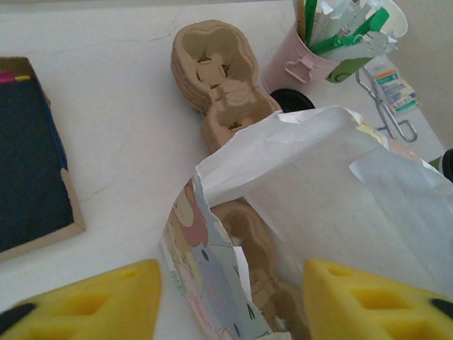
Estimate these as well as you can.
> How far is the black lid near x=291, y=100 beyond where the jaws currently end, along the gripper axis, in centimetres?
The black lid near x=291, y=100: 38.3 centimetres.
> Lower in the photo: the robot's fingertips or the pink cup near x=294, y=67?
The robot's fingertips are lower in the photo.
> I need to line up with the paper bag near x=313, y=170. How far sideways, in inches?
I'd say 2.5 inches right.
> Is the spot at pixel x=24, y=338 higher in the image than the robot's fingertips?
No.
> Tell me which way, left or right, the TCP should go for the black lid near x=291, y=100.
I'd say right.
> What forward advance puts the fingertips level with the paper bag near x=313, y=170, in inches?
Looks like 4.9 inches.
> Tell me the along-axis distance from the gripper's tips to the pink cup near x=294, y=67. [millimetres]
Roughly 366 millimetres ahead of the tips.
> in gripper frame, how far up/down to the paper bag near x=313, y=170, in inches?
Move 0.8 inches down.
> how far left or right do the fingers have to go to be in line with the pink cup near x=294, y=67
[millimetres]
That's 96 millimetres right.
